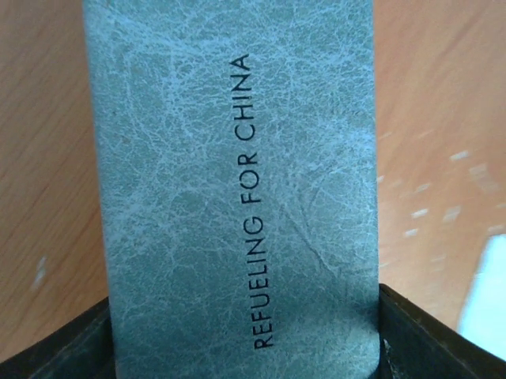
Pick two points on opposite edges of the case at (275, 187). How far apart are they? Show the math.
Actual size ≈ 6.4 cm
Edge pixels: (100, 192), (375, 185)
Size in pixels = √((375 - 100)² + (192 - 185)²) = 275 px
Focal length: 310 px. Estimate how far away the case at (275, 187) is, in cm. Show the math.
Depth = focal length × actual size / size in pixels = 310 × 6.4 / 275 = 7.2 cm
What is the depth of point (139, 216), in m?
0.068
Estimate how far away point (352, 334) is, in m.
0.077
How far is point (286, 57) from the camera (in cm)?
7.1
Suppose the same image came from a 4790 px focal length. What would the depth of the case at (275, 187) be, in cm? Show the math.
Depth = focal length × actual size / size in pixels = 4790 × 6.4 / 275 = 111.5 cm
